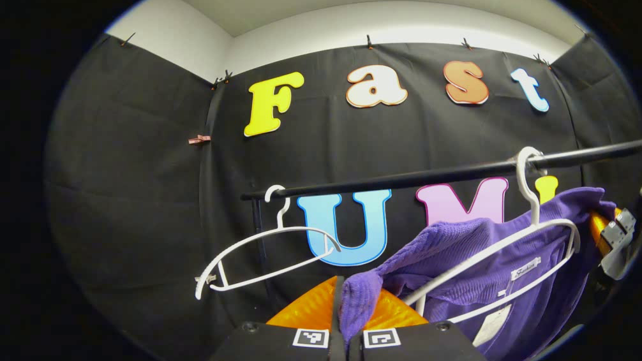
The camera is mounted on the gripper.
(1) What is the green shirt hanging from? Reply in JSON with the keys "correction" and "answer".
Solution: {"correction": "The shirt is purple, not green.", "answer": "a white hanger"}
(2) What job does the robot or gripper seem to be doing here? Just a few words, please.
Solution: Handling a garment on a hanger
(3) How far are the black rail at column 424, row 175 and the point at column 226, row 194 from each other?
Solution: Roughly 86.2 centimeters.
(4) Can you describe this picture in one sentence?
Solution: A gripper with orange fingers holds part of a purple garment on a white hanger, beside an empty white hanger on a black rail, with colorful letters on a black cloth backdrop behind.
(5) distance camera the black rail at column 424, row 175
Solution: Roughly 20.7 centimeters.
